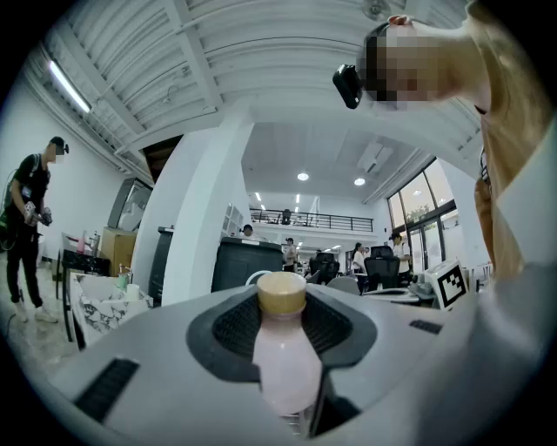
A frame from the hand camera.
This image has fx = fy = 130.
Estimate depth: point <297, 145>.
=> 4.26 m from the camera.
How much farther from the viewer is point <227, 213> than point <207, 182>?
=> 1.40 m, approximately.
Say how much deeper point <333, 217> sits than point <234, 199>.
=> The gap is 3.41 m.
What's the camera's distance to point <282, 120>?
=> Its depth is about 1.16 m.
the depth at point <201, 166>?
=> It's 0.78 m away.
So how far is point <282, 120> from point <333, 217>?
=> Around 5.35 m, point to point.
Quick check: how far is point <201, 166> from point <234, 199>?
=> Approximately 1.68 m.
